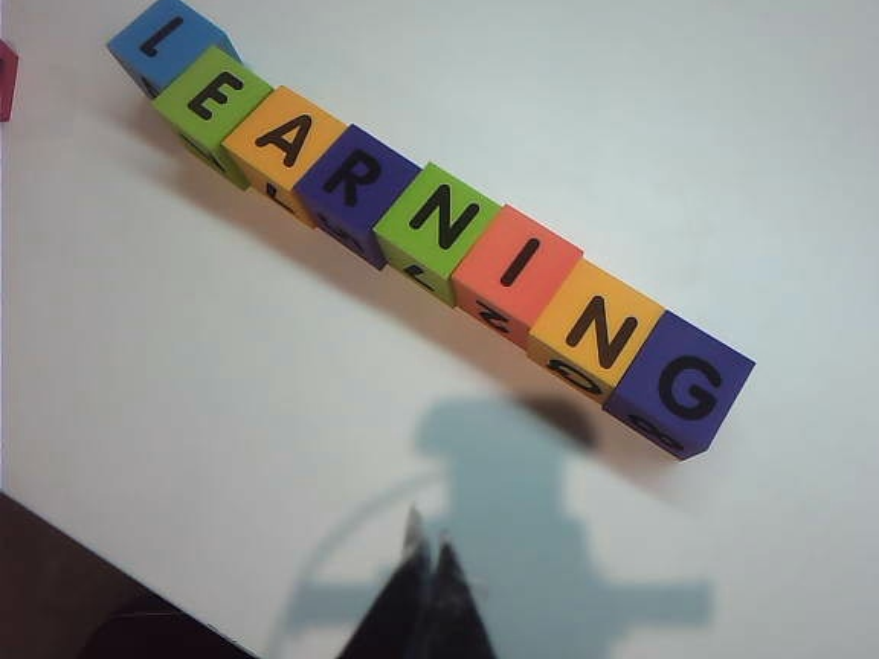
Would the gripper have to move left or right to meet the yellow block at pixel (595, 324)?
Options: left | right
right
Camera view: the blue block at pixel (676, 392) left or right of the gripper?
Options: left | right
right
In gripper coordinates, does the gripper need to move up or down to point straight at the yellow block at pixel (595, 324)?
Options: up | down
down
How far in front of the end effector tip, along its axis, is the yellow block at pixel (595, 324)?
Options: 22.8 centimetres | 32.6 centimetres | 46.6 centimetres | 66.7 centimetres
22.8 centimetres
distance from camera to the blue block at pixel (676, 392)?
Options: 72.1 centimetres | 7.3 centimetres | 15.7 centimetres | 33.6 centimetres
33.6 centimetres
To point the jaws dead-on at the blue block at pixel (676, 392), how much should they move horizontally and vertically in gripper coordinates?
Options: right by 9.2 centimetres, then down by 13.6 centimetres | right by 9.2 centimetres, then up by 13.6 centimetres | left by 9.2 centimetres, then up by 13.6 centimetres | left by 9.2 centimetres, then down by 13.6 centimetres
right by 9.2 centimetres, then down by 13.6 centimetres
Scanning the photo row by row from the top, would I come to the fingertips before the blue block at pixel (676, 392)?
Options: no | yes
no
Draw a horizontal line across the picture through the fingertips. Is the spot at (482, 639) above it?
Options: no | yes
no
